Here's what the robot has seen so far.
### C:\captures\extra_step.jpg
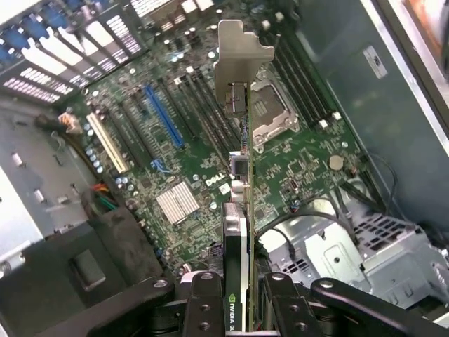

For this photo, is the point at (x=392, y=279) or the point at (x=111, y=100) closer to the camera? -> the point at (x=392, y=279)
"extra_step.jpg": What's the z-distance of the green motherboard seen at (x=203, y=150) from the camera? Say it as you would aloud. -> thirty-seven centimetres
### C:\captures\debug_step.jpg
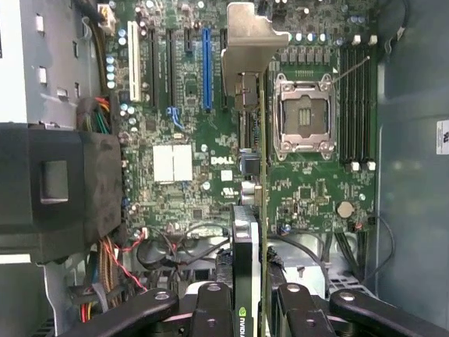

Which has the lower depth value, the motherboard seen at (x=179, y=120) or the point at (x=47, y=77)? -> the point at (x=47, y=77)
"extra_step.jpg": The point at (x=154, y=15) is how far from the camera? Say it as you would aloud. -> thirty-four centimetres
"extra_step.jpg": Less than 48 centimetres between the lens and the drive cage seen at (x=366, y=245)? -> yes
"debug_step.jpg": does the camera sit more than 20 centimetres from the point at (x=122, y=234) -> yes
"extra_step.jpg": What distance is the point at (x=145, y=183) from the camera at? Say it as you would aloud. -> thirty-seven centimetres
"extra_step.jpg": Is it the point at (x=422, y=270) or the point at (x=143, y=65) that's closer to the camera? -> the point at (x=422, y=270)
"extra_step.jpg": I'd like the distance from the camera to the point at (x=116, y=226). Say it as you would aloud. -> twenty-nine centimetres
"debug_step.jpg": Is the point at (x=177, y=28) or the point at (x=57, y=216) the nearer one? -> the point at (x=57, y=216)
